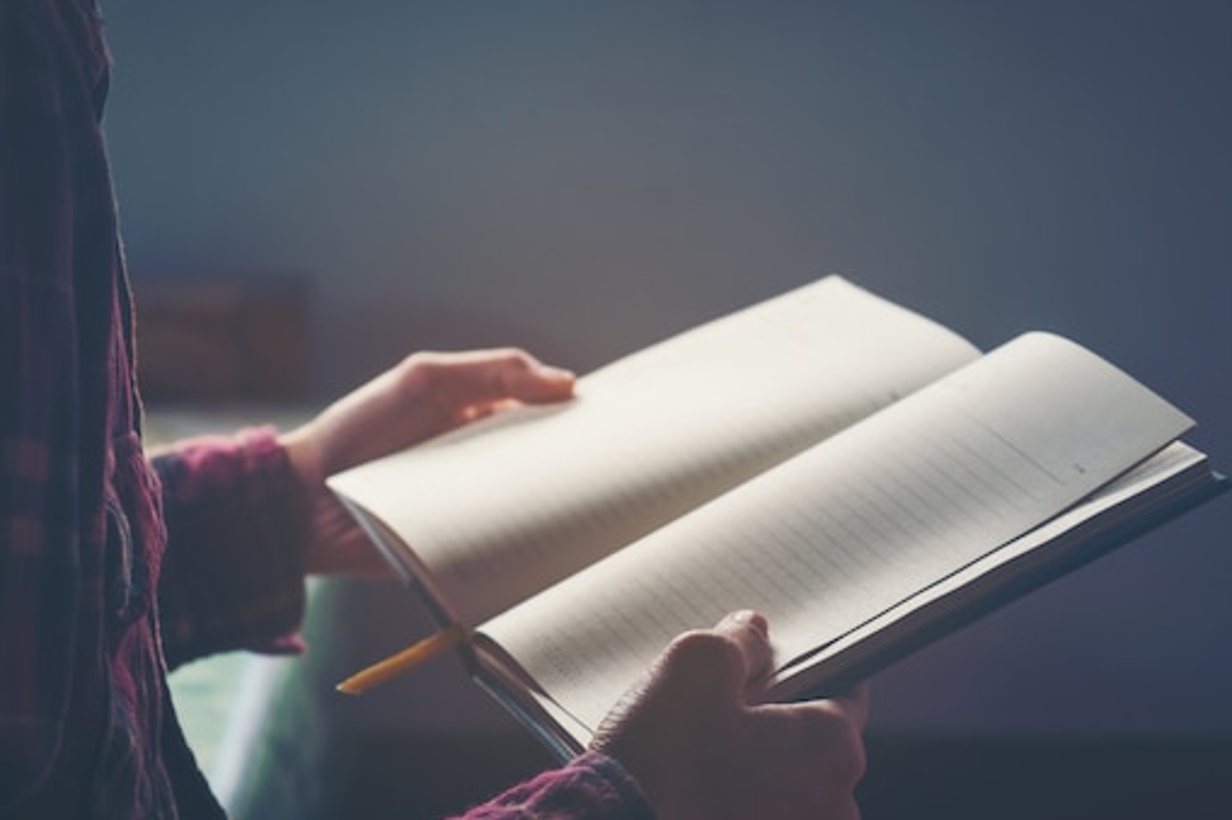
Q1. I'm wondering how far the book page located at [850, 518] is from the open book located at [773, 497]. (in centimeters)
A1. Somewhere around 3.3 cm.

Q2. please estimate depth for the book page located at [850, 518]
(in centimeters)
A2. Roughly 85.7 cm from the viewpoint.

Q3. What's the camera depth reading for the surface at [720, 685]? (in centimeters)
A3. It's roughly 78.0 cm from the lens.

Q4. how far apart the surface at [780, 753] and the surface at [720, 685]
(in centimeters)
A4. roughly 3.0 cm

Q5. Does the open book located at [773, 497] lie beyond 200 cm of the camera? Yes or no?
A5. no

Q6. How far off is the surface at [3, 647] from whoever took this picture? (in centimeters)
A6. I'd say 65.3 cm.

